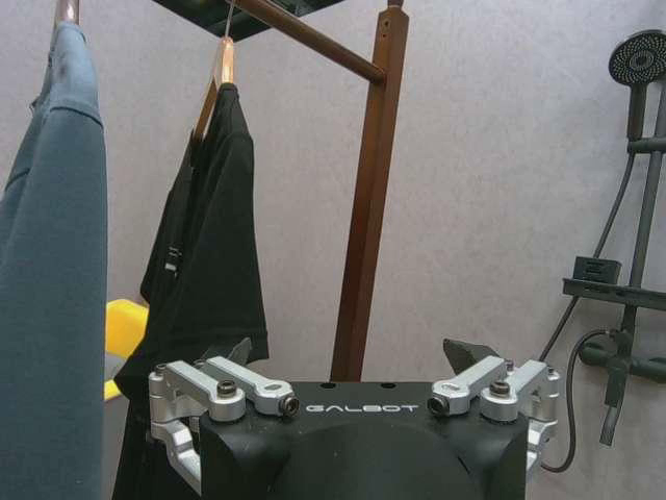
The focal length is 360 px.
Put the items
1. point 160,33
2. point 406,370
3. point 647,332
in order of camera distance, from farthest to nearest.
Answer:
1. point 160,33
2. point 406,370
3. point 647,332

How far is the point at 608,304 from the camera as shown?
35.01 inches

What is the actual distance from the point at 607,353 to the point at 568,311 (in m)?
0.122

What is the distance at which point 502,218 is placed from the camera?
106.9 cm

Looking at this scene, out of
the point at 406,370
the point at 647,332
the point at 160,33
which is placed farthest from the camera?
the point at 160,33

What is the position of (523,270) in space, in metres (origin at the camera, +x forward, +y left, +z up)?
(1.019, -0.542, -0.097)

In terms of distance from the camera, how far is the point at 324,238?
4.861 feet

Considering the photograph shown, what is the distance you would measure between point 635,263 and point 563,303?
0.188 m

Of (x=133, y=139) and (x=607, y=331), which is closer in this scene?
(x=607, y=331)

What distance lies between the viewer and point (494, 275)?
1068mm

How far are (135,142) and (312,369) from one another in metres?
1.279

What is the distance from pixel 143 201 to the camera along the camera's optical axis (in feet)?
5.588

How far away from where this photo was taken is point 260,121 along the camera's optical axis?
1844 mm

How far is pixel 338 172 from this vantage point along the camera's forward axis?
146.4 cm

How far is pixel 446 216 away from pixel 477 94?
1.307 ft

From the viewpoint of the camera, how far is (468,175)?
1.141m

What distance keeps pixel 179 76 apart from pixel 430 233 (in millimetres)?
1326

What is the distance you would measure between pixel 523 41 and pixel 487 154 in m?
0.348

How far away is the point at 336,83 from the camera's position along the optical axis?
4.982 feet

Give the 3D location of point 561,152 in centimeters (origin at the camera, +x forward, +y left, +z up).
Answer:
(98.7, -62.9, 22.9)

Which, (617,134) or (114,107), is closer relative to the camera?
(617,134)

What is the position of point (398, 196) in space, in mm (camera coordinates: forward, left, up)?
(1290, -234, 141)

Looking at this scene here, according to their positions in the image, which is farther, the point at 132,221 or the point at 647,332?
the point at 132,221
